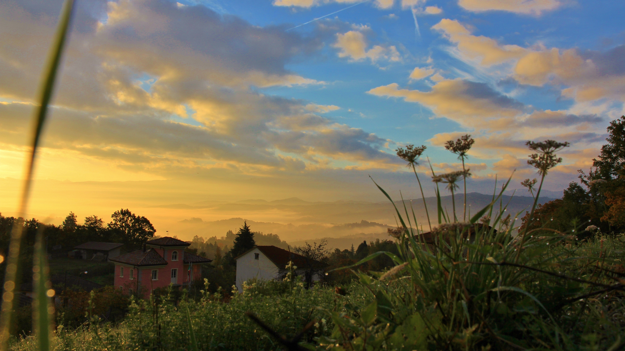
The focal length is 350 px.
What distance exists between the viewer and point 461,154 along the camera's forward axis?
2131 millimetres

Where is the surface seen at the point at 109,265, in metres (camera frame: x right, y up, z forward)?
(-34.04, -15.08, 58.78)

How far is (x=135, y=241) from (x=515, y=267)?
72441mm

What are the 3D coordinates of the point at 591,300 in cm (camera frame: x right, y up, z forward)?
(152, -68, 192)

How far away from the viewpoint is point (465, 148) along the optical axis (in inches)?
82.7

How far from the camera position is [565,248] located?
104 inches

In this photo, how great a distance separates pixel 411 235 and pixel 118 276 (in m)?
50.6

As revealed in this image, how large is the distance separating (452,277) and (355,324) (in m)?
0.54

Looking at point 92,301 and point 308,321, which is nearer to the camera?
point 308,321

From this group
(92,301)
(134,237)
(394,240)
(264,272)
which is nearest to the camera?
(394,240)

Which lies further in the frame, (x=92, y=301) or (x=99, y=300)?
(x=99, y=300)

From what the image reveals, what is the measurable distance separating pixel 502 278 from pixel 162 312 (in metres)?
3.12

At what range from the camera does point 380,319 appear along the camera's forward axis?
70.9 inches

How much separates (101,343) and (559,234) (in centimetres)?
360

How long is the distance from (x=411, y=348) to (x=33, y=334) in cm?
1003

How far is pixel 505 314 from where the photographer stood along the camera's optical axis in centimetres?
160

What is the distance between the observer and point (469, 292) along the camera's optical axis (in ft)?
5.70

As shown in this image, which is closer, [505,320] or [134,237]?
[505,320]

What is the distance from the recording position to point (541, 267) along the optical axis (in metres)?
2.07

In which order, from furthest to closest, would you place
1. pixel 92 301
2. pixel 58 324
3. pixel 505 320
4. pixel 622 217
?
pixel 622 217, pixel 58 324, pixel 92 301, pixel 505 320

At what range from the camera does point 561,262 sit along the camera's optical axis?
2.03 m

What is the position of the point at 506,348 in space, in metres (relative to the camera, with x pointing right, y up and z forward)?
(0.83, -0.74, 1.50)

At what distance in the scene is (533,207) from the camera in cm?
196
